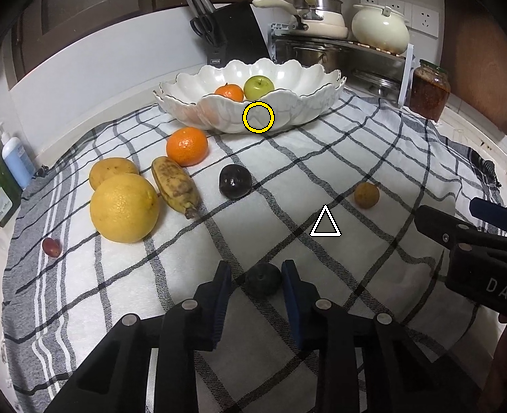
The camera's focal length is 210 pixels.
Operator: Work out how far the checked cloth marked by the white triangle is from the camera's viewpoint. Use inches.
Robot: Estimated at 6.1 inches.
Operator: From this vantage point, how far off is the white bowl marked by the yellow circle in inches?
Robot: It's roughly 8.0 inches from the lens.
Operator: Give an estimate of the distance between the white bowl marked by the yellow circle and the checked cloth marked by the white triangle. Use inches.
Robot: Looks like 5.0 inches.
